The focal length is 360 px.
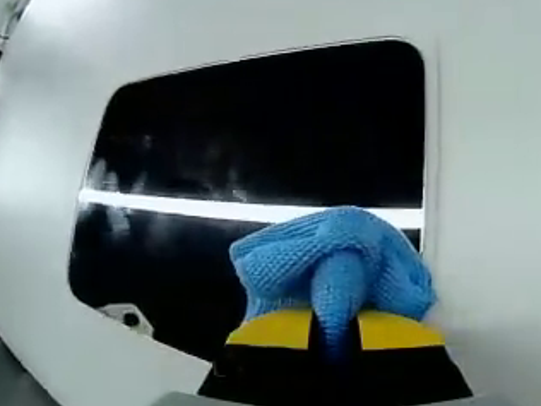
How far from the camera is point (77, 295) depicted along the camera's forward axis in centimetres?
22.3

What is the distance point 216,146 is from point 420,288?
4.85 inches

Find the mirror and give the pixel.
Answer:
(262, 160)

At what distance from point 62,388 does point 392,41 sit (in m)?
0.33

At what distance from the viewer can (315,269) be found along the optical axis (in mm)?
109

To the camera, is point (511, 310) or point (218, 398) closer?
point (218, 398)

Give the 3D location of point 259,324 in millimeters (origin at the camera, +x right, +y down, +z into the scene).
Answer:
(-4, 35, 98)

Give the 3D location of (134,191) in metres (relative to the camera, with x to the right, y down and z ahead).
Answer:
(-0.084, -0.005, 0.212)

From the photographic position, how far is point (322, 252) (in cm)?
10.7

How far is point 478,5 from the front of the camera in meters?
0.14

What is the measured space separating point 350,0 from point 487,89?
3.71 inches

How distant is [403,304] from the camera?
109mm

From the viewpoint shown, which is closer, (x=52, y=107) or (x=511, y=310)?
(x=511, y=310)

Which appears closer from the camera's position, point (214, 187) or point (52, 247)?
point (214, 187)

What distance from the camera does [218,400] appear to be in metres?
0.07

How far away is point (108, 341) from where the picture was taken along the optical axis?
20.6cm

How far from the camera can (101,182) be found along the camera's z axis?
233 millimetres

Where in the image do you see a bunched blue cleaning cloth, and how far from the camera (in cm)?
(332,266), 10.5 cm

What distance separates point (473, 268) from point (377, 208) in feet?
0.15
